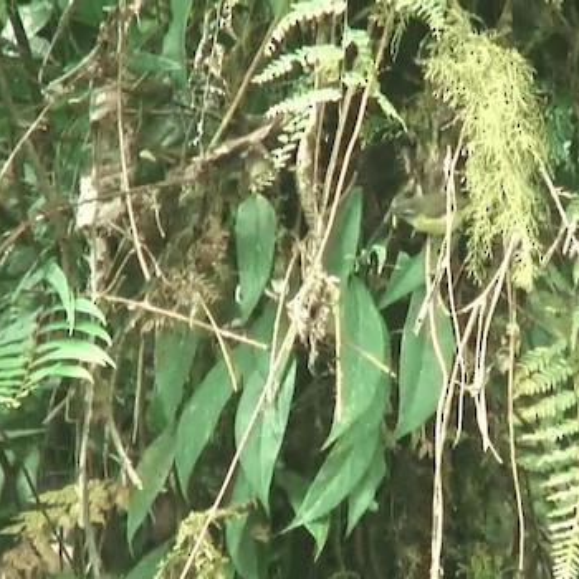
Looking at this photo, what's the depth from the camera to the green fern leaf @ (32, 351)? 2.34 metres.
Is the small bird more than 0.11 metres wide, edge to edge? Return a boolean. False
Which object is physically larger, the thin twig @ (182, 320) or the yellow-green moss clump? The yellow-green moss clump.
